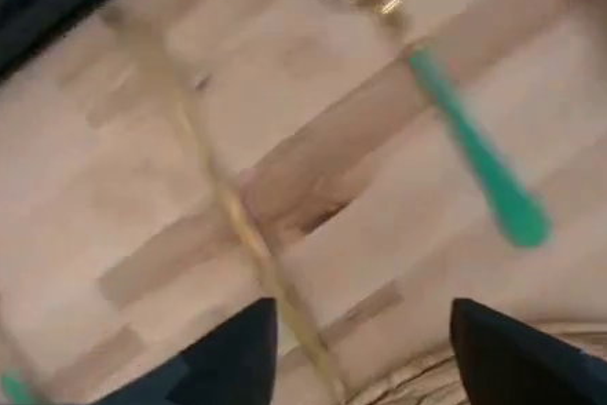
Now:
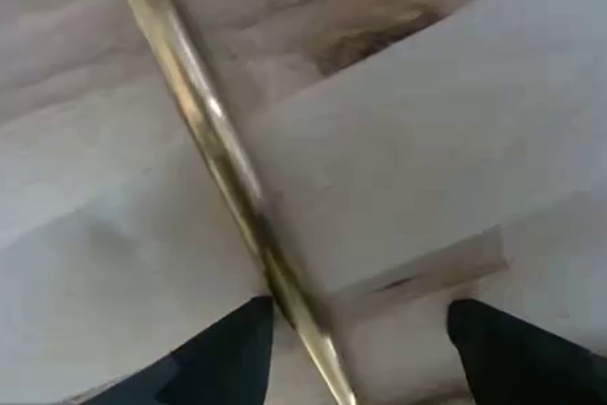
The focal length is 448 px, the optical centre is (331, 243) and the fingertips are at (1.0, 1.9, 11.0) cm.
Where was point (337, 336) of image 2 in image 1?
[329, 351]
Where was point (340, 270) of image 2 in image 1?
[325, 314]
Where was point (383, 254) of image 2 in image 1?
[342, 304]
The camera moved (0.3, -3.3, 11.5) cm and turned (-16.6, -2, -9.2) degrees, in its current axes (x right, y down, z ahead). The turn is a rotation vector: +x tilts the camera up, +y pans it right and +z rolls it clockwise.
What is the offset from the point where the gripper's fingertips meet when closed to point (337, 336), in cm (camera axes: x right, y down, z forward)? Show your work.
Match in image 1: (329, 351)
Lens distortion: small
With the camera's turn undone = (329, 351) rotated by (16.6, 2, 9.2) degrees = (338, 219)
Parallax in y = 219 − 336 = -117 px
Pixels from centre = 219 − 243 = -24 px
Depth = (focal length × move down − pixels from centre × move ahead) ÷ parallax = (448 × (-3.3) − (-24) × 11.5) ÷ (-117) = (-1478.4 − (-276)) ÷ (-117) = -1202.4 ÷ (-117) = 10.3 cm
Right of the camera = (x − centre x) × depth ÷ focal length = (337 − 331) × 10.3 ÷ 448 = 0.1 cm
Down from the camera = (y − centre y) × depth ÷ focal length = (336 − 243) × 10.3 ÷ 448 = 2.1 cm
From the fingertips = (right, down, depth) − fingertips = (0.1, 2.1, 10.3) − (1.0, 1.9, 11.0) = (-0.9, 0.2, -0.7) cm
Is that point where the fingertips would close? yes
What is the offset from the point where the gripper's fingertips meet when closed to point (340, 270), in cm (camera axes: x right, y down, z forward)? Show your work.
Match in image 1: (325, 314)
Lens distortion: small
With the camera's turn undone = (325, 314) rotated by (16.6, 2, 9.2) degrees = (340, 183)
Parallax in y = 183 − 270 = -87 px
Pixels from centre = 183 − 243 = -60 px
Depth = (focal length × move down − pixels from centre × move ahead) ÷ parallax = (448 × (-3.3) − (-60) × 11.5) ÷ (-87) = (-1478.4 − (-690)) ÷ (-87) = -788.4 ÷ (-87) = 9.1 cm
Right of the camera = (x − centre x) × depth ÷ focal length = (340 − 331) × 9.1 ÷ 448 = 0.2 cm
Down from the camera = (y − centre y) × depth ÷ focal length = (270 − 243) × 9.1 ÷ 448 = 0.5 cm
From the fingertips = (right, down, depth) − fingertips = (0.2, 0.5, 9.1) − (1.0, 1.9, 11.0) = (-0.8, -1.4, -1.9) cm
Is that point where the fingertips would close? no
